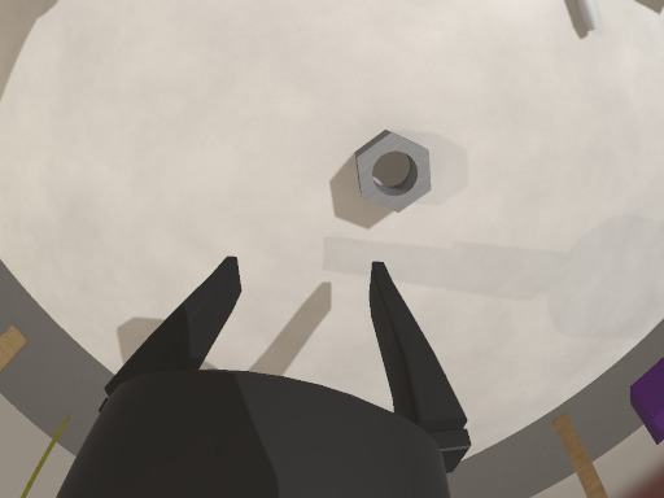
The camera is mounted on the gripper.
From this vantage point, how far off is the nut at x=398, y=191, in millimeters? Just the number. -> 149
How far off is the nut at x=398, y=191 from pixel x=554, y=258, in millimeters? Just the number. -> 119
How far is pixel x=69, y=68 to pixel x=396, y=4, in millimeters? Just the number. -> 184
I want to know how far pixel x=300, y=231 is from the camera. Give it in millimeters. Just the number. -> 170
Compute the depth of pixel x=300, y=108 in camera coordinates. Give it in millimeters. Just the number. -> 143
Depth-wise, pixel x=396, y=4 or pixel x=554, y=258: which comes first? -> pixel x=396, y=4
